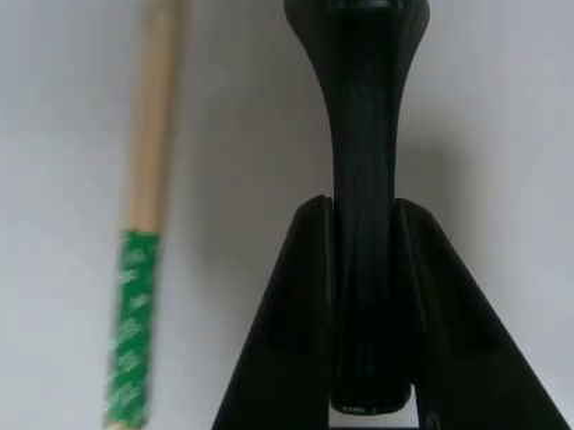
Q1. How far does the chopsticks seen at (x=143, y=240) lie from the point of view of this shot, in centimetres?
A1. 18.3

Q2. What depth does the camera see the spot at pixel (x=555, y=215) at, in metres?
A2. 0.172

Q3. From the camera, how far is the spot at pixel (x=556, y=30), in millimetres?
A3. 170

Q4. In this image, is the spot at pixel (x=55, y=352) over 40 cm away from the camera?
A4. no

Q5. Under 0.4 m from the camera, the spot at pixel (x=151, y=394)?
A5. yes

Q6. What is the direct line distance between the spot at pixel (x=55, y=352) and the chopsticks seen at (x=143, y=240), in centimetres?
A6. 5.9

